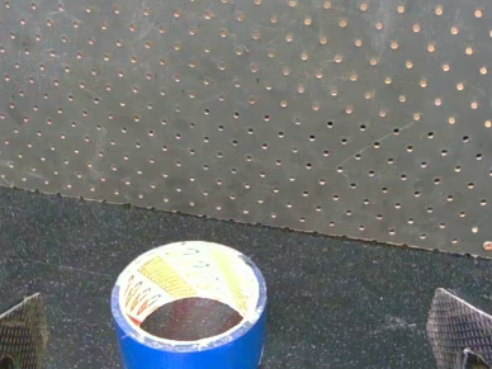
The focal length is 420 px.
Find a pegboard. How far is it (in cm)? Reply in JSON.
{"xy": [397, 102], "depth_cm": 31.4}
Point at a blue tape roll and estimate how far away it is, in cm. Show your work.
Pixel: (208, 364)
Endpoints: (113, 317), (265, 317)
Apparent size = 265 - 113 = 152 px
True size ≈ 8.6 cm
Distance from the camera = focal length · true size / apparent size = 420 · 8.6 / 152 = 23.8 cm
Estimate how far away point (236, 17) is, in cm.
31.6
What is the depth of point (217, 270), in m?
0.286
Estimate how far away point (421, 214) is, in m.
0.345
